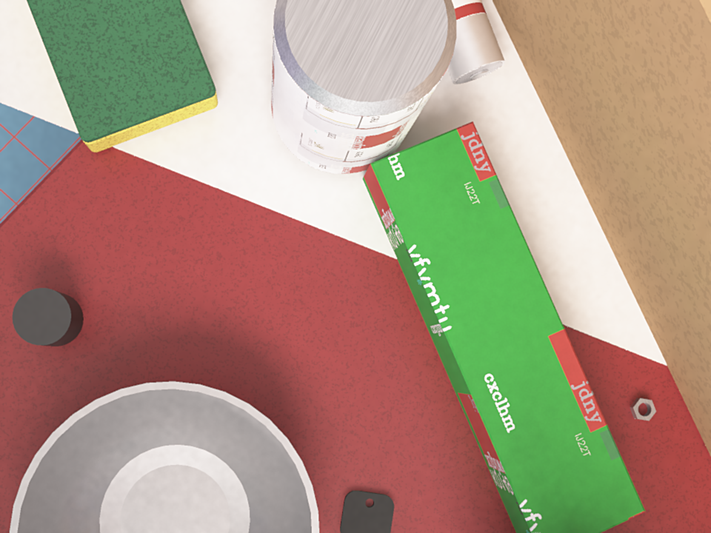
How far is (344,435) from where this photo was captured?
47.4cm

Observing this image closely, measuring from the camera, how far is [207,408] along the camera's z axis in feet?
1.455

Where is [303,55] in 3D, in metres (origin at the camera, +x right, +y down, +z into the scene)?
(-0.018, -0.074, 0.363)

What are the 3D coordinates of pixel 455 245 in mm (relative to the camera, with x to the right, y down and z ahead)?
(43, -9, 446)

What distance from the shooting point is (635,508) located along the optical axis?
44.2cm

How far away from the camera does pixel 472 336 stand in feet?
1.452

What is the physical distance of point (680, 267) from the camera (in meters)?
0.427

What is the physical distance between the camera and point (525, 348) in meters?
0.444

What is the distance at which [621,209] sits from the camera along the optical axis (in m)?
0.459

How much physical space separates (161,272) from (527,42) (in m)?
0.200

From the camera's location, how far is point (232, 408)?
434mm

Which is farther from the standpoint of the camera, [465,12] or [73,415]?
[465,12]

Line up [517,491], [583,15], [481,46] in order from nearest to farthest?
[583,15], [517,491], [481,46]

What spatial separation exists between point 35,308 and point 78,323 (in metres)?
0.024

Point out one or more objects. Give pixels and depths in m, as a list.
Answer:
- battery (473, 44): 0.468 m
- can (355, 75): 0.364 m

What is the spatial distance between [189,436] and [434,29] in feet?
0.691

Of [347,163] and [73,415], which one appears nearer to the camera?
[73,415]

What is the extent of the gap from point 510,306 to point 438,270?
0.115ft
